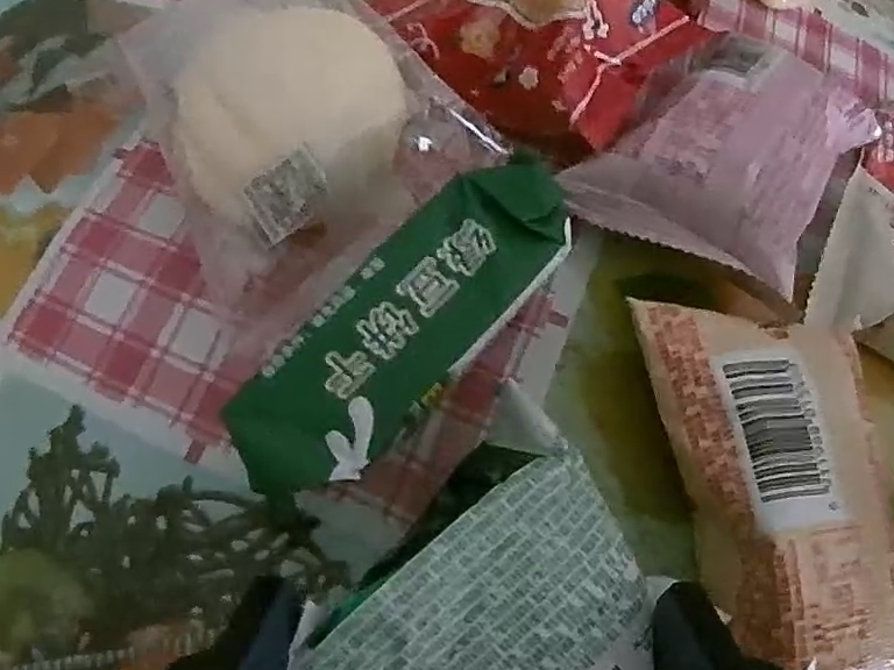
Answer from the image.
How much distance separates the camera from the red packet at column 537, row 30, in centimetres?
16.4
How much distance separates the camera from the pink packet at column 724, row 178, in centimetres?
15.3
How much distance separates the camera from the green packet at column 446, row 283, in centimetres?
12.5
Along whichever side is longest, how long is the green packet at column 446, row 283, in centimetres?
7.8
Would the green packet at column 446, row 283 make it through a 4 centimeters-wide passage? Write 1 for yes and 0 for no.
1
How much distance lies between the red packet at column 537, row 30 and the pink packet at column 724, row 178, point to point, in centimetres?
6.0
